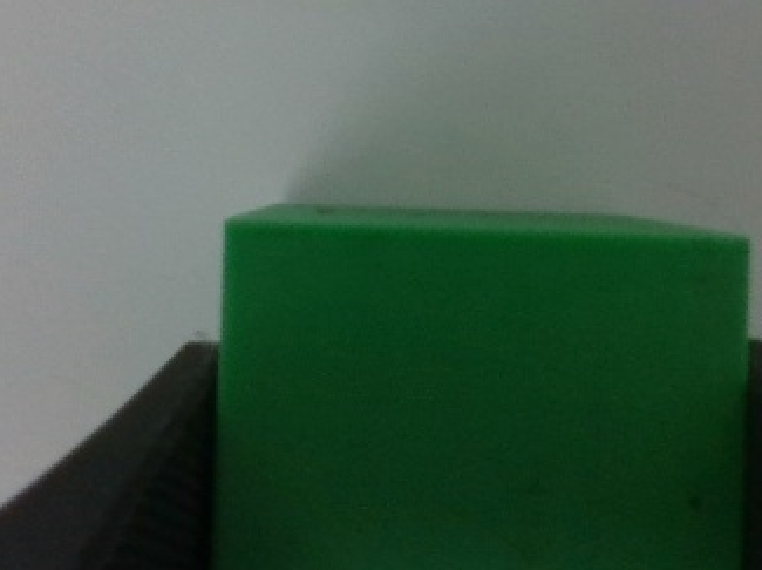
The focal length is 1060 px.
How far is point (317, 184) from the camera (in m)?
0.149
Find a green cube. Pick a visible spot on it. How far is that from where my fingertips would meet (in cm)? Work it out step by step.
Where the fingertips would meet: pixel (455, 441), depth ≈ 11.9 cm
Green cube: pixel (481, 364), depth ≈ 10.4 cm
Forward = object depth - fingertip depth = 10.4 - 11.9 = -1.5 cm
Right of the fingertips ≈ 0.2 cm
Down from the fingertips ≈ -1.2 cm
Distance = √(forward² + right² + down²) = √((-1.5)² + 0.2² + (-1.2)²) = 1.9 cm
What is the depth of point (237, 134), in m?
0.149
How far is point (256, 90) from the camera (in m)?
0.149
